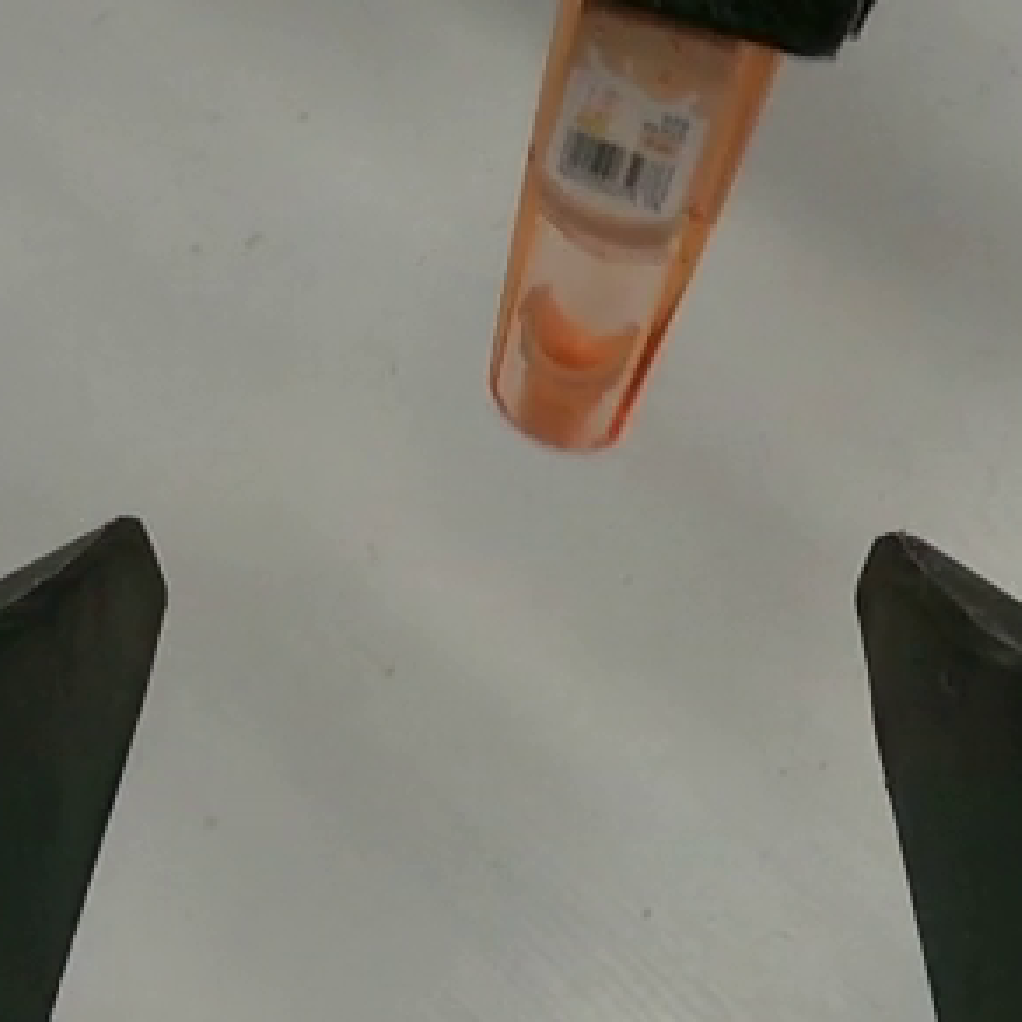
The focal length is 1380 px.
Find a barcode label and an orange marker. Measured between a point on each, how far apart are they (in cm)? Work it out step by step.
Barcode label: at (621, 173), depth: about 15.9 cm
Orange marker: at (652, 103), depth: about 15.5 cm
Offset in the image plane: about 0.8 cm
Depth offset = 15.9 - 15.5 = 0.4 cm
Distance = sqrt(offset in the image plane^2 + depth offset^2) = sqrt(0.8^2 + 0.4^2) = 0.9 cm
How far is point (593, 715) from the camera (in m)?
0.368
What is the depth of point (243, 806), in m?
0.382
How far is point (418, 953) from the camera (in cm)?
36.0
